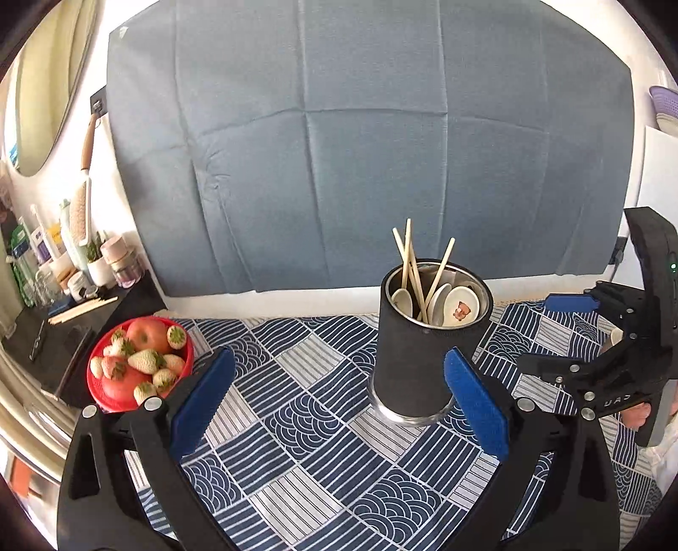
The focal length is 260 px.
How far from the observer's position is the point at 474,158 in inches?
13.40

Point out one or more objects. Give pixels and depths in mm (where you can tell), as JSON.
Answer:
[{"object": "dark side shelf", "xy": [63, 343]}, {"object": "blue patterned tablecloth", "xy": [305, 428], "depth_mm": 272}, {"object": "blue-grey cloth", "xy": [360, 148], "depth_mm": 342}, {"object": "black-sleeved metal utensil cup", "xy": [423, 356], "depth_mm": 203}]

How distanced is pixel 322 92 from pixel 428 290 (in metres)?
0.297

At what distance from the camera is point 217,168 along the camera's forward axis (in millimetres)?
356

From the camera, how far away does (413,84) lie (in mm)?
286

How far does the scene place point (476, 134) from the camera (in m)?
0.319

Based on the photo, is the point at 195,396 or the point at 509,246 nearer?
the point at 195,396

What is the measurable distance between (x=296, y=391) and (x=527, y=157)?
52.1 centimetres

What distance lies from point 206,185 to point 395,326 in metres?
0.363

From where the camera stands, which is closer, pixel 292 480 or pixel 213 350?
pixel 292 480

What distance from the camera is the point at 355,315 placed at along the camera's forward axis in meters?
0.433

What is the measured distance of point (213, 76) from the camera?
272 millimetres

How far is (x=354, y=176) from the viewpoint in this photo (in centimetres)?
36.6

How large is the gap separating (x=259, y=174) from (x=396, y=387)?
1.130 ft

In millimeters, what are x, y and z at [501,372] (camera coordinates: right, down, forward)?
(238, 142, 307)

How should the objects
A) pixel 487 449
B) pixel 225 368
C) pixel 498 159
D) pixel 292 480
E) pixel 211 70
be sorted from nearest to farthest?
pixel 487 449 < pixel 225 368 < pixel 292 480 < pixel 211 70 < pixel 498 159

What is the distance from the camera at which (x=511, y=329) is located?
1.207 ft

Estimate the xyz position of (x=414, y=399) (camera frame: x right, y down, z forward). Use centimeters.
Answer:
(8.1, 13.0, 24.4)
